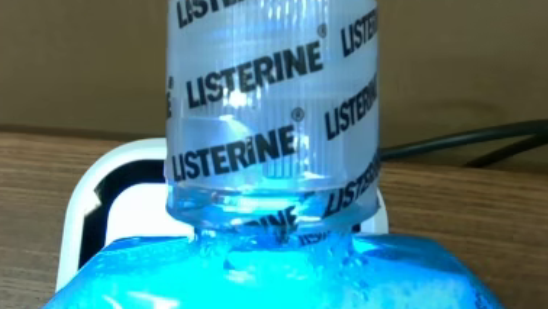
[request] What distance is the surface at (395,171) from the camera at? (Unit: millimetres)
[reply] about 231 millimetres
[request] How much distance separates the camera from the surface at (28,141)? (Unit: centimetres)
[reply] about 25.8 centimetres
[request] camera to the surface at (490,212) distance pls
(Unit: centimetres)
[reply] about 21.5 centimetres
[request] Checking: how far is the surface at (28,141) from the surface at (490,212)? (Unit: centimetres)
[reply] about 24.1 centimetres
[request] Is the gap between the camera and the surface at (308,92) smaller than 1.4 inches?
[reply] nope
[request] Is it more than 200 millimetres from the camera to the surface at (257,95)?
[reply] nope
